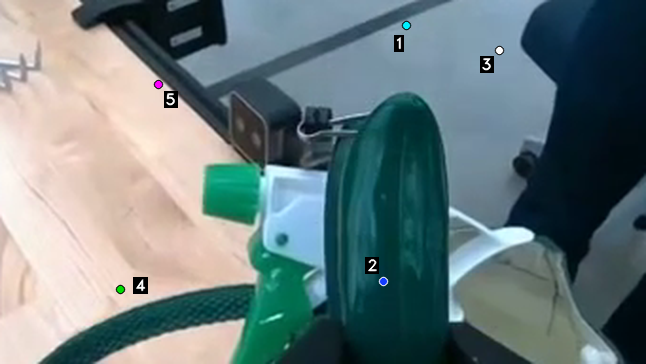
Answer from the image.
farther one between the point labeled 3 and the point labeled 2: point labeled 3
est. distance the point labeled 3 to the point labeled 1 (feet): 1
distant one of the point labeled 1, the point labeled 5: point labeled 1
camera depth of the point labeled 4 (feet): 1
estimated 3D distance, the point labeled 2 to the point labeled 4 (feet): 1
